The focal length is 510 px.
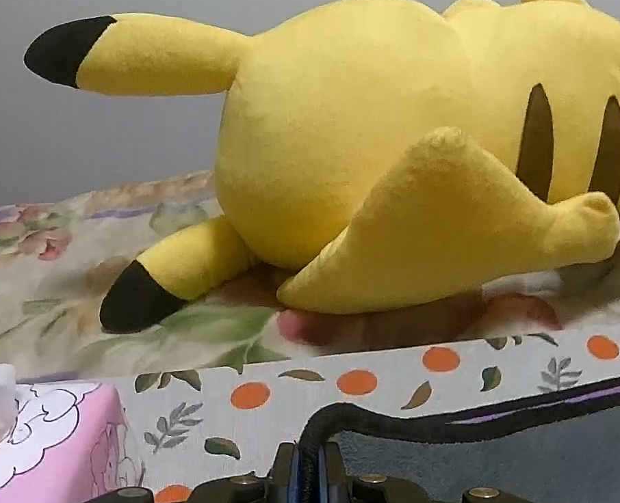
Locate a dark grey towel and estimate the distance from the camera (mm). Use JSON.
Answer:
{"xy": [616, 479], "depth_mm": 168}

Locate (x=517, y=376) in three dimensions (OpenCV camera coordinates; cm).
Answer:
(11.1, 6.4, 25.2)

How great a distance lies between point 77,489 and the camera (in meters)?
0.148

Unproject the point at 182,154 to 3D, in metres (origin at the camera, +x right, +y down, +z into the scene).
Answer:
(-0.364, -0.288, 1.424)

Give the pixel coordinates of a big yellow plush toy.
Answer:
(411, 138)

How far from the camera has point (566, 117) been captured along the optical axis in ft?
1.057

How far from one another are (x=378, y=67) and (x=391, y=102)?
0.090 feet

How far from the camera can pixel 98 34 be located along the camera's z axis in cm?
31.7

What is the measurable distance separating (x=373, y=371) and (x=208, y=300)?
171mm

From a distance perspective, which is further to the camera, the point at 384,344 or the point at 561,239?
the point at 384,344

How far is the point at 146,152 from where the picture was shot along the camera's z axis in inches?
55.58

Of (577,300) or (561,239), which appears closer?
(561,239)

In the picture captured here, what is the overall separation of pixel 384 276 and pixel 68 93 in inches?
53.44

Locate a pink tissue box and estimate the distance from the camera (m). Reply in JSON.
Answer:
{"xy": [33, 465], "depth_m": 0.147}

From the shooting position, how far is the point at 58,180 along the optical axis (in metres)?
1.421

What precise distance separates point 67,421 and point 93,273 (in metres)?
0.328

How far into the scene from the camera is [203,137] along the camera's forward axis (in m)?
1.406

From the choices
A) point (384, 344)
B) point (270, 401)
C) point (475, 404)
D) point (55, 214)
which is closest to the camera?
point (475, 404)

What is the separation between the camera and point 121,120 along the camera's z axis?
4.481 feet

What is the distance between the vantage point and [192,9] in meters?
1.255
